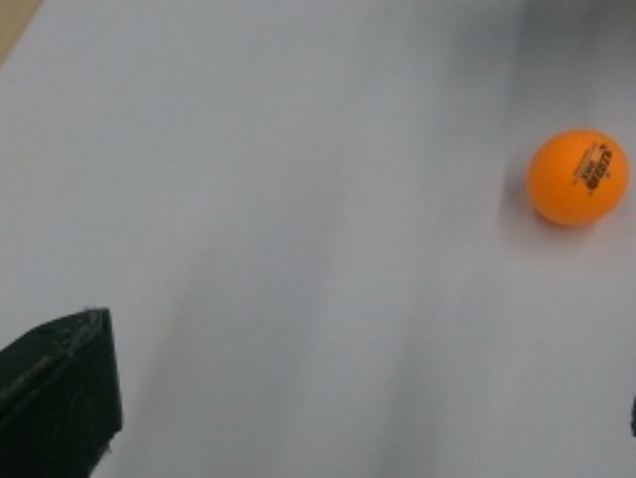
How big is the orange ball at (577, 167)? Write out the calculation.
True span ≈ 3.8 cm
Edge pixels: (577, 130), (577, 225)
Span in pixels = 225 - 130 = 95 px
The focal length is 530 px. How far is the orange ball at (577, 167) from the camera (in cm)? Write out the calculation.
Distance = focal length × true span / span in pixels = 530 × 3.8 / 95 = 21.2 cm
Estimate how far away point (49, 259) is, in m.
0.287
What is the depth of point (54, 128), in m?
0.331
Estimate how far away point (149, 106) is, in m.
0.325
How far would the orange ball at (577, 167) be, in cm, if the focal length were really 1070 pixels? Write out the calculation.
Distance = focal length × true span / span in pixels = 1070 × 3.8 / 95 = 42.8 cm
